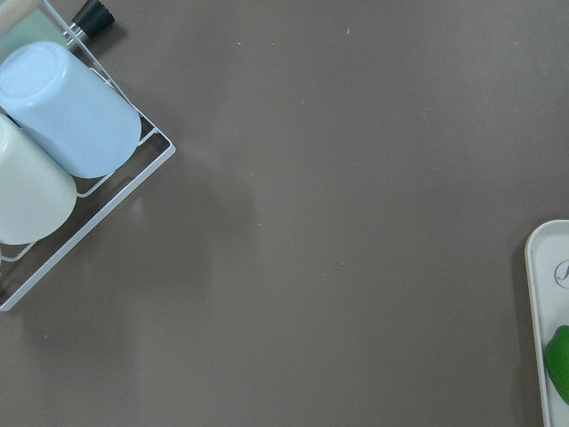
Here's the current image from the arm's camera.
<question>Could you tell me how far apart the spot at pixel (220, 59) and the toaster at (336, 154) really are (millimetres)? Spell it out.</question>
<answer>no toaster visible</answer>
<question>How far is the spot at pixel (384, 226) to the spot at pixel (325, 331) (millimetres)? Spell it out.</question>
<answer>one hundred fourteen millimetres</answer>
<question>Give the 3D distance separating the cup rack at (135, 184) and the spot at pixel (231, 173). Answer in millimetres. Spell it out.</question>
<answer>ninety-six millimetres</answer>
